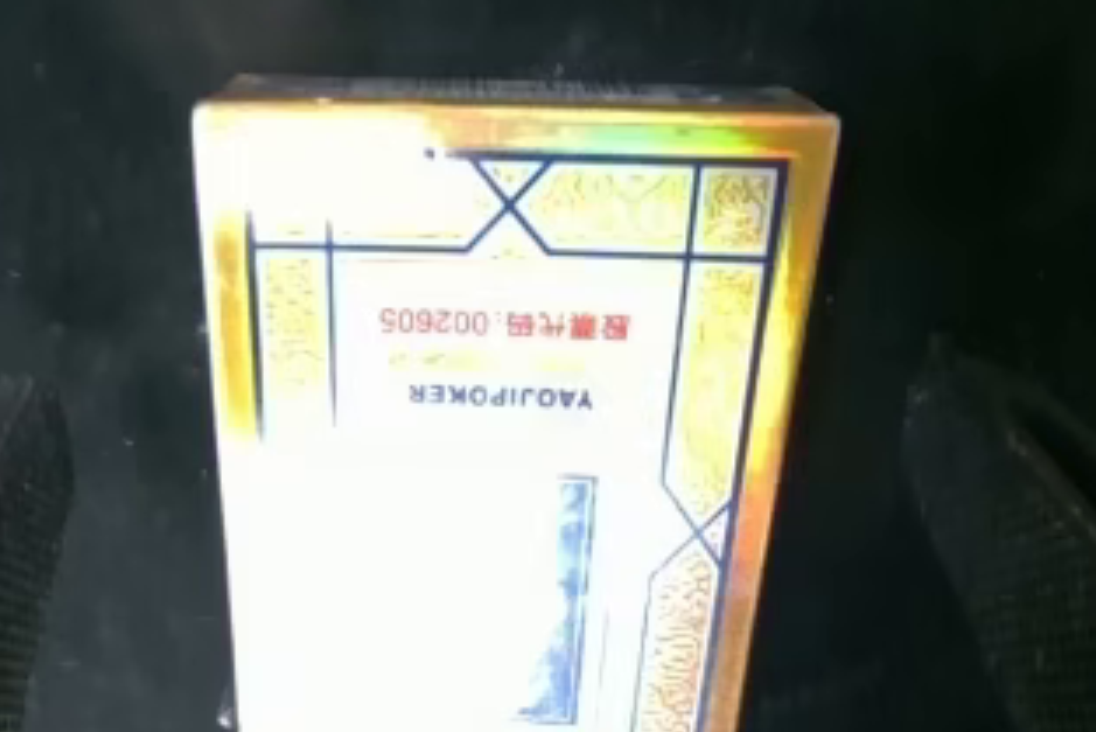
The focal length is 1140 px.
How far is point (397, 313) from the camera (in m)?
0.114
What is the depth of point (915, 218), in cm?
12.4
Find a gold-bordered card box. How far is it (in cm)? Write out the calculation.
Position in the image: (502, 460)
Endpoints: (218, 458), (774, 481)
Apparent span = √((774 - 218)² + (481 - 458)²) = 556 px
True span ≈ 5.9 cm
Distance from the camera = focal length × true span / apparent span = 1140 × 5.9 / 556 = 12.1 cm
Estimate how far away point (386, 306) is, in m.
0.113
